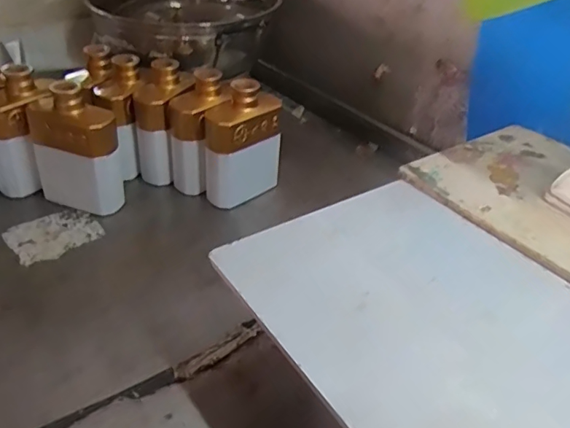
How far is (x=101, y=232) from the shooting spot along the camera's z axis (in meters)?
0.632

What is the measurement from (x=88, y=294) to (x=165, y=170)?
0.212 metres

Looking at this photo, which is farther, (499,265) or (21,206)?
(21,206)

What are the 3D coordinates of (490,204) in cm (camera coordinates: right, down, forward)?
(20.1, -1.0, 49.2)

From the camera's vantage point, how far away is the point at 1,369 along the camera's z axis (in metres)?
0.488

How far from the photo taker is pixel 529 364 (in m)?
0.544

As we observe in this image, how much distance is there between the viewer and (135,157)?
0.688 m

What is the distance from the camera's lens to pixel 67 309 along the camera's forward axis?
1.784 feet

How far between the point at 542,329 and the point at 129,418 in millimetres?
426

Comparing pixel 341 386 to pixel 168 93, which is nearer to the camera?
pixel 341 386

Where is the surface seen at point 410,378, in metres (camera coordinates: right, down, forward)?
(0.139, 0.182, 0.560)

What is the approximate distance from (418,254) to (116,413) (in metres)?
0.335

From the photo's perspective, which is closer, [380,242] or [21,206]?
[380,242]

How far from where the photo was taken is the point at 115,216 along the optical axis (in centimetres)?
65.8

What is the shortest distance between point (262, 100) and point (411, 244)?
254 mm

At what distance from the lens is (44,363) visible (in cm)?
49.6

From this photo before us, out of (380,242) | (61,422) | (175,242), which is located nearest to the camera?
(61,422)

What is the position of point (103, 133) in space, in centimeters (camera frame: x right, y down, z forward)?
(-21.9, -9.8, 58.8)

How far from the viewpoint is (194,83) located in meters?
0.660

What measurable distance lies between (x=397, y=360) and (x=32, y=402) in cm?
37.6

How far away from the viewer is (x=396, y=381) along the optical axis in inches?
22.02

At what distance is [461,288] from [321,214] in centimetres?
18.7

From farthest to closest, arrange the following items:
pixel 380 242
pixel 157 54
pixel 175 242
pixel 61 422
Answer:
pixel 157 54
pixel 175 242
pixel 380 242
pixel 61 422
